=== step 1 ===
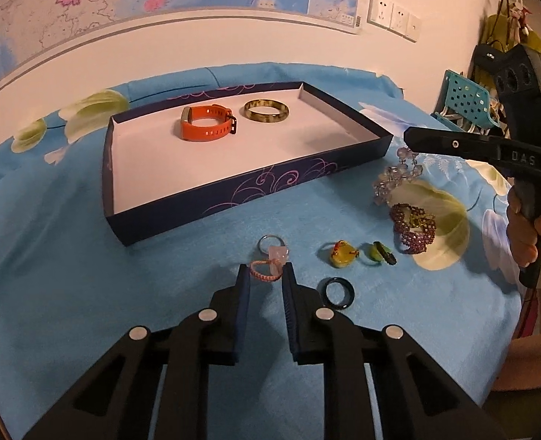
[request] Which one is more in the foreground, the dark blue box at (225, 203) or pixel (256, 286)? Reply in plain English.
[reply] Pixel (256, 286) sits closer.
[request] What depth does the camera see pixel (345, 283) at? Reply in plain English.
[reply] Close to 14.3cm.
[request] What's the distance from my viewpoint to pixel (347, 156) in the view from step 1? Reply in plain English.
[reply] Roughly 21.1cm.
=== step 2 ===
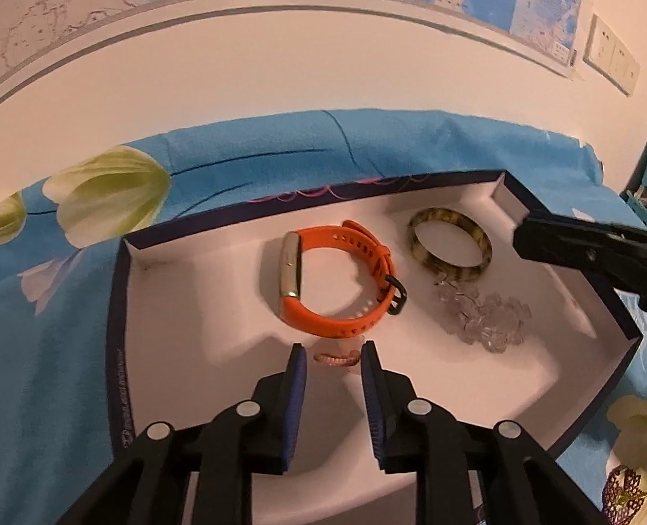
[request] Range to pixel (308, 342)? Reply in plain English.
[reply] Estimated at 14.3cm.
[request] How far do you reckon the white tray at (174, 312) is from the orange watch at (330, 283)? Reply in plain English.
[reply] Just about 8.8cm.
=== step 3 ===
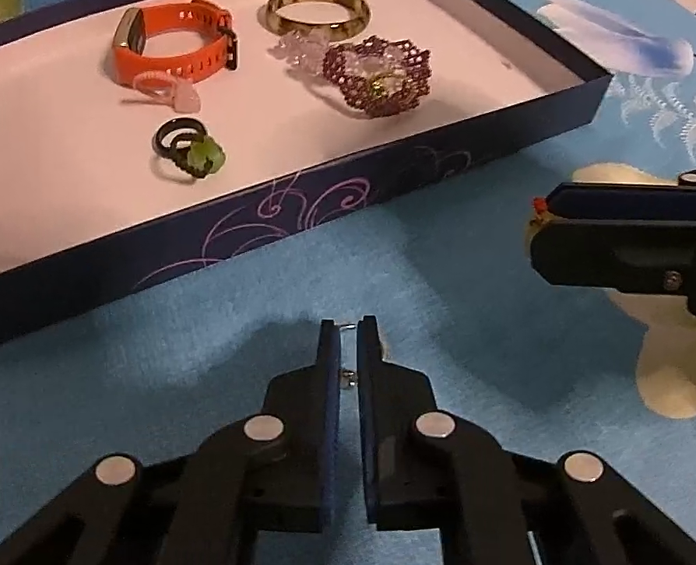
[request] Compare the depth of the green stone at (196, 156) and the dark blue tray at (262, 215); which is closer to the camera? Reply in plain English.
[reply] The dark blue tray, it seems.
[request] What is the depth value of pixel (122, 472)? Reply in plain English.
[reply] Roughly 6.8cm from the viewpoint.
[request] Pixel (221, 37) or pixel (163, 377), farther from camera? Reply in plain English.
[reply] Pixel (221, 37), it's more distant.
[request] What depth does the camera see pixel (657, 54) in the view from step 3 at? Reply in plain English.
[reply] 28.3cm or so.
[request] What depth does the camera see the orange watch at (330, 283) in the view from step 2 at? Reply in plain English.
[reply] Maybe 16.6cm.
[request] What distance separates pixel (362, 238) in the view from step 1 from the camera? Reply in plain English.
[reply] Pixel (362, 238) in the view from step 1 sits about 17.2cm away.
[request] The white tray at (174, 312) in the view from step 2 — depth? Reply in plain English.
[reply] Approximately 14.7cm.
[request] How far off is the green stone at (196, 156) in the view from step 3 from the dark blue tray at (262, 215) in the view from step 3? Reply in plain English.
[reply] About 4.7cm apart.
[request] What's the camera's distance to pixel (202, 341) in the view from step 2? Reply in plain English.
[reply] Somewhere near 13.9cm.
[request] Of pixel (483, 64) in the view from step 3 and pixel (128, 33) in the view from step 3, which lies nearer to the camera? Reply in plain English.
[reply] Pixel (128, 33) in the view from step 3 is nearer.
